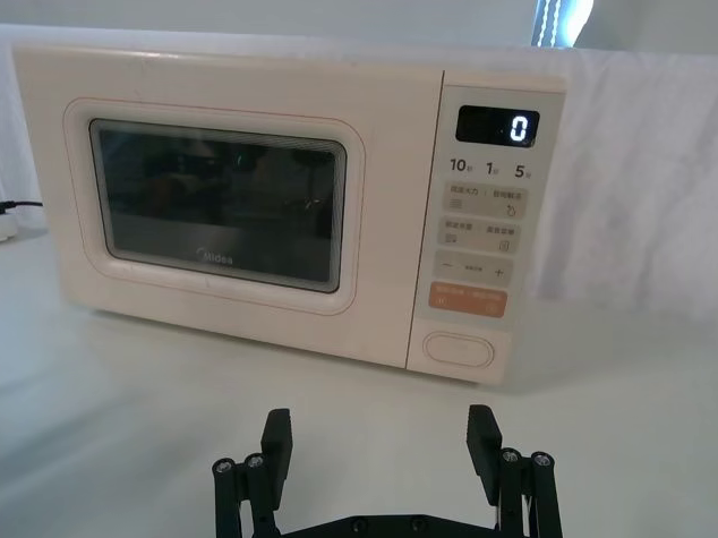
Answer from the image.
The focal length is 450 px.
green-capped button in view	no
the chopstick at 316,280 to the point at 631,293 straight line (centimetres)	no chopstick visible
lens-to-point at 660,178 distance (centimetres)	56.3
pill-shaped button position in the image	460,348
front-most of the point at 92,462, the point at 137,51	point at 92,462
